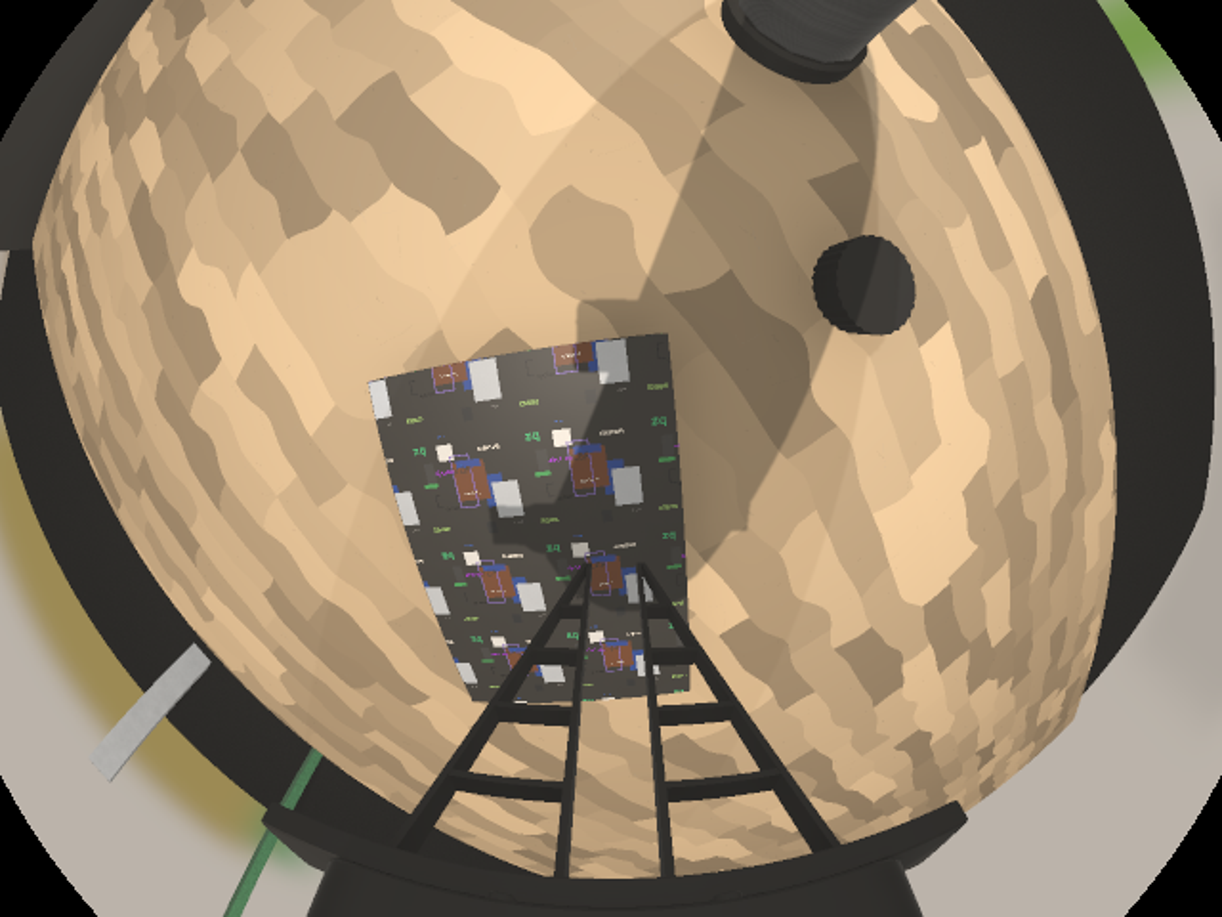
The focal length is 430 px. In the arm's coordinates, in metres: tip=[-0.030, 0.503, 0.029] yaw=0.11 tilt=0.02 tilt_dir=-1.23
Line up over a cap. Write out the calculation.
Cap: at (863, 285)
Where the gripper would land: (613, 503)
Offset right in the image ≈ 0.124 m
Offset up in the image ≈ 0.116 m
Image right, in the arm's axes = (cos(yaw), sin(yaw)) = (cos(0.11), sin(0.11)) = (0.994, 0.110)
Image up, in the arm's axes = (-sin(yaw), cos(yaw)) = (-0.110, 0.994)
Move = offset right * image right + offset up * image up = 0.124 * (0.994, 0.110) + 0.116 * (-0.110, 0.994) = (0.110, 0.129) m
Goal = tip + move = (-0.030, 0.503) + (0.110, 0.129) = (0.080, 0.632) m
Distance to move = sqrt(0.110^2 + 0.129^2) = 0.170 m
Already lined up (within 0.02 m)? 0.170 >= 0.02, so no
